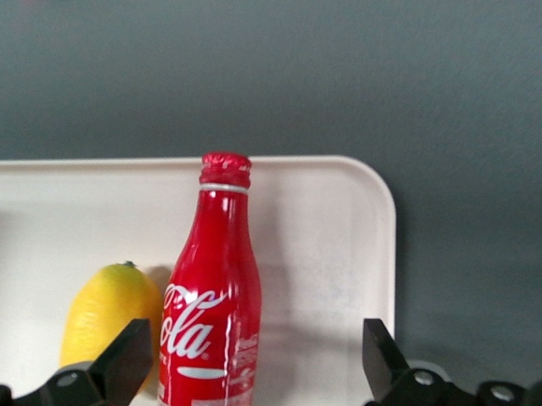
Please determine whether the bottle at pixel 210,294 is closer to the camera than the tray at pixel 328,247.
yep
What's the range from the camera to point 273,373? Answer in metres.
~0.221 m
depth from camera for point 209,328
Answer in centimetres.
~17.0 cm
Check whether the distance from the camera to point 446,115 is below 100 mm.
nope
